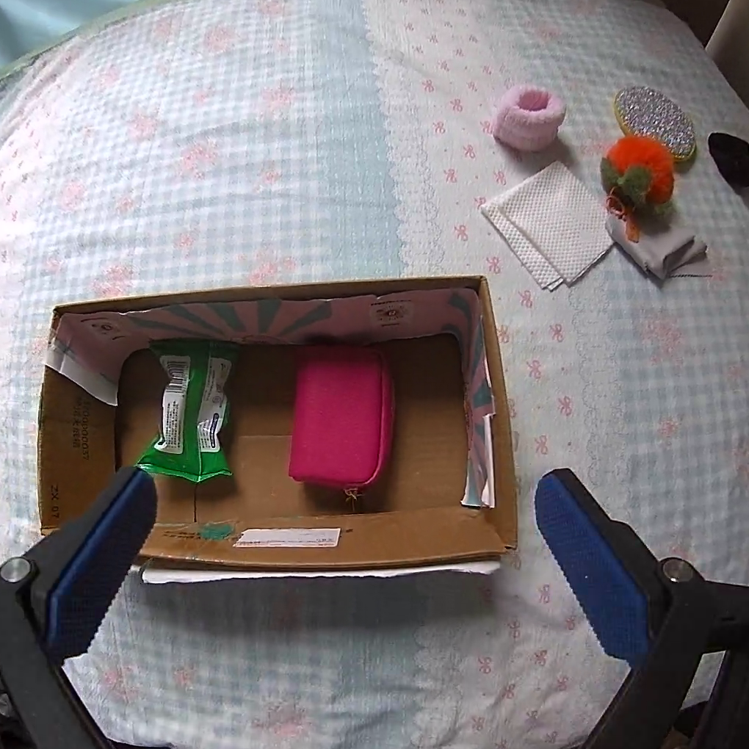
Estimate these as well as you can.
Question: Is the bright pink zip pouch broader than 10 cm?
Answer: no

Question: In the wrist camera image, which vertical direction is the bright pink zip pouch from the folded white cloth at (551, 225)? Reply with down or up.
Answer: down

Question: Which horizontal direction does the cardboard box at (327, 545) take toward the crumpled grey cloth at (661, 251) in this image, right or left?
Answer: right

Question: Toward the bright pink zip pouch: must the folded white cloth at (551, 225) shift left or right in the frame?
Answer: left

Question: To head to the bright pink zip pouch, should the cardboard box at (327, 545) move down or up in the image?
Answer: up

